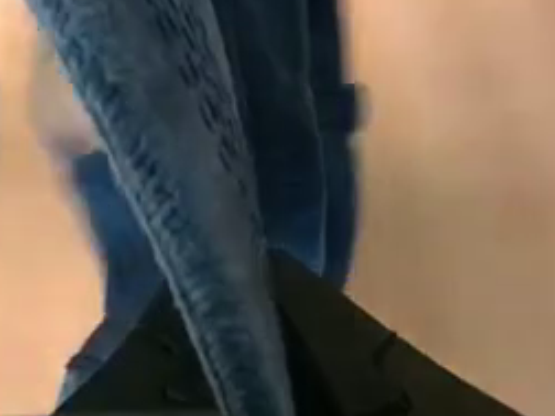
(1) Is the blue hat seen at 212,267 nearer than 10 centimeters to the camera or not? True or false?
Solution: True
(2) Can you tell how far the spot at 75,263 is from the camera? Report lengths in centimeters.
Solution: Estimated at 36.0 centimeters.
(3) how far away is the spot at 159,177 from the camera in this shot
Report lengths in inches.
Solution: 2.9 inches from the camera.
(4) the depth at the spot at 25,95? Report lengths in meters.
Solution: About 0.429 meters.
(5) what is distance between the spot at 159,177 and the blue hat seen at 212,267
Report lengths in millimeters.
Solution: About 11 millimeters, straight-line.
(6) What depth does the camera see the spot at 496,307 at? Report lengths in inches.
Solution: Roughly 10.8 inches.
